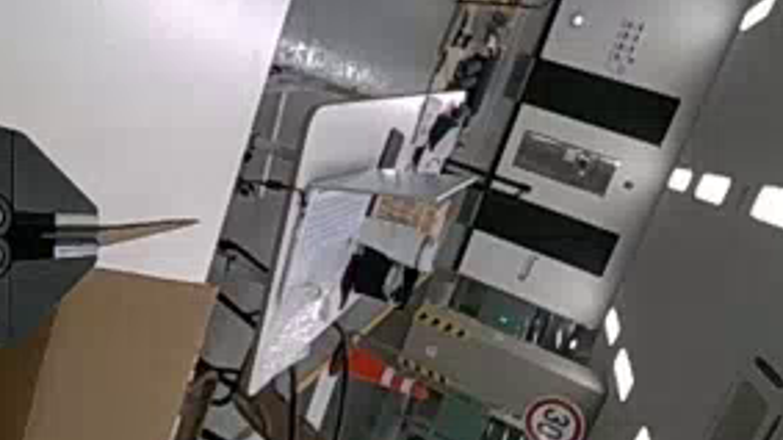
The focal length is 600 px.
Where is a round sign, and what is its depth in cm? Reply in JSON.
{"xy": [554, 422], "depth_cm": 463.3}
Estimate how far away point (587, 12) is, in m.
9.237
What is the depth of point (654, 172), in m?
9.197
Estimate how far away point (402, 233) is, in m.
1.457
